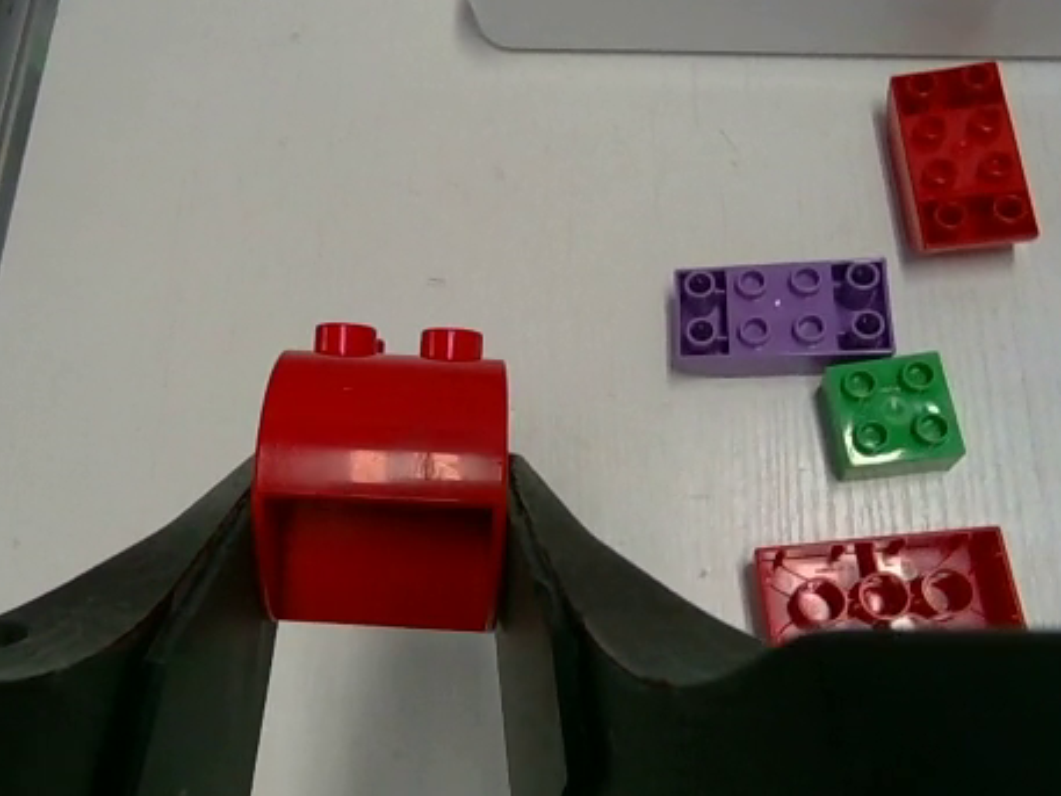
Find a purple plate and give the pixel.
Answer:
(783, 312)
Find a green brick and give the pixel.
Answer:
(892, 414)
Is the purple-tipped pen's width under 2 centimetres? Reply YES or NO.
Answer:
not in frame
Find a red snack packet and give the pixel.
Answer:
not in the image
